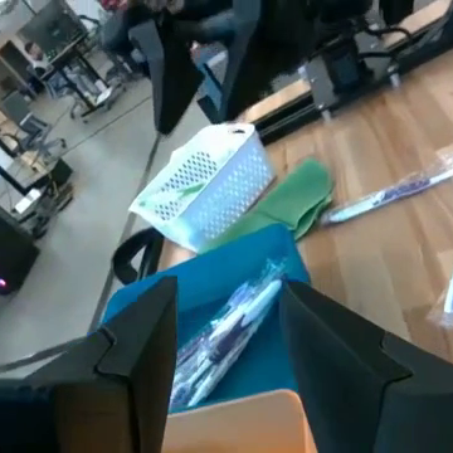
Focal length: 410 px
Is the green cloth at x=285, y=206 beyond where the jaws end up after a 100 cm advance along their pointing direction?
No

How far left or right should I steer the arm to line up with the green cloth at x=285, y=206? I need it in cm.
Right 10.0 cm

The blue tray at x=263, y=357: still ahead of the fingertips after they advance 18 cm in the direction they face?
Yes

